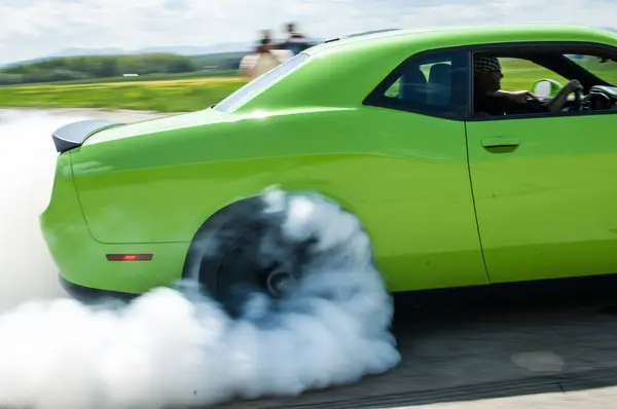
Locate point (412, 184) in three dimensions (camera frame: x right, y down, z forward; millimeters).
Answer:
(468, -90, 3928)

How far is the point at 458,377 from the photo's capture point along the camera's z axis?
3.76 metres

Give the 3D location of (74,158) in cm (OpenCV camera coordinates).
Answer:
(-107, -21, 400)

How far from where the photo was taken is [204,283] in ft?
13.1

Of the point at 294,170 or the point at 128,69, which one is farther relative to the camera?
the point at 128,69

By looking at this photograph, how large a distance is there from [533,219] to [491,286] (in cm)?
37

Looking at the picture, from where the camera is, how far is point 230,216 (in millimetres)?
3918

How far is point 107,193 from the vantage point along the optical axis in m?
3.90

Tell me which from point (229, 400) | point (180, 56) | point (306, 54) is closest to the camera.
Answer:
point (229, 400)

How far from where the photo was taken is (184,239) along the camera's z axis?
12.8ft

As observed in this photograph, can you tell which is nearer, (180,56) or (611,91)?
(611,91)

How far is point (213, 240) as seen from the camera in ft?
12.9

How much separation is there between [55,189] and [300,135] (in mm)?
1146

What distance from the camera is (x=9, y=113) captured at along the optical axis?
15.4 m

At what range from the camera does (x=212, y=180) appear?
3.88 meters

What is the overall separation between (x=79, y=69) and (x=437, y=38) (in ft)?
60.2

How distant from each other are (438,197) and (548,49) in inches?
38.4

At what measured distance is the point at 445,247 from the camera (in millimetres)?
3994

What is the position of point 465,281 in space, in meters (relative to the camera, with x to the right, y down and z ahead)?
(0.73, 0.36, 4.07)

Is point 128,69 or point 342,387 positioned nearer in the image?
point 342,387

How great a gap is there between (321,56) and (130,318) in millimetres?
1531

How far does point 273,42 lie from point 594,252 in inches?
339

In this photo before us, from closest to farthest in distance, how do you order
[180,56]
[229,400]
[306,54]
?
[229,400] → [306,54] → [180,56]
